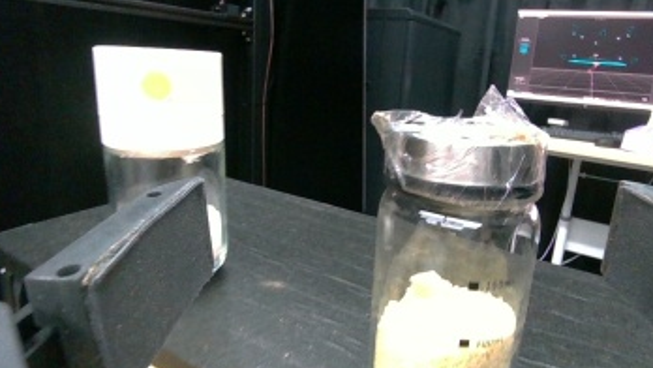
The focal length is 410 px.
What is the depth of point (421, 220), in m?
0.133
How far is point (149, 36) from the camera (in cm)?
114.4
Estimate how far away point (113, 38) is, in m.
1.062
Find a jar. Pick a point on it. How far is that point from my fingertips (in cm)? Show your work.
Where the fingertips would meet: pixel (401, 187), depth ≈ 11.2 cm
Jar: pixel (458, 224), depth ≈ 12.8 cm
Ahead = object depth − fingertip depth = 12.8 − 11.2 = 1.6 cm
Right of the fingertips ≈ 1.9 cm
Down from the fingertips ≈ 1.3 cm
Distance = √(ahead² + right² + down²) = √(1.6² + 1.9² + 1.3²) = 2.8 cm
